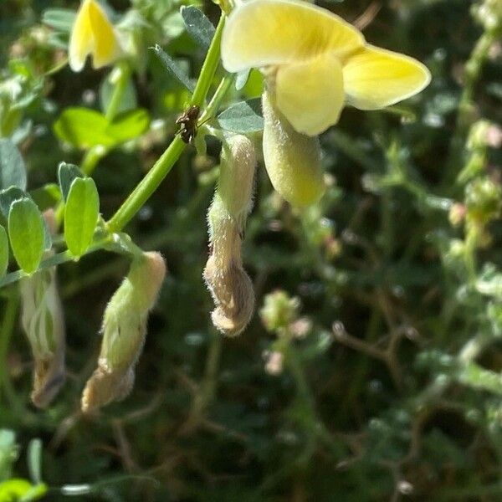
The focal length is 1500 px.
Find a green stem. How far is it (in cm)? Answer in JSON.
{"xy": [174, 145], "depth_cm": 17.5}
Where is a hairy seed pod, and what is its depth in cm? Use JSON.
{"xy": [44, 329], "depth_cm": 20.7}
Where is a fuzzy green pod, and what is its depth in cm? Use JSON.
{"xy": [230, 238], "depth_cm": 17.9}
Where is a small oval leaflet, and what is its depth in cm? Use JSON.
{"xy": [81, 215], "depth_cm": 18.2}
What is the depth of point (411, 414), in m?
0.267
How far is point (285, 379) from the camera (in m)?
0.272
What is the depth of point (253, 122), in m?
0.177
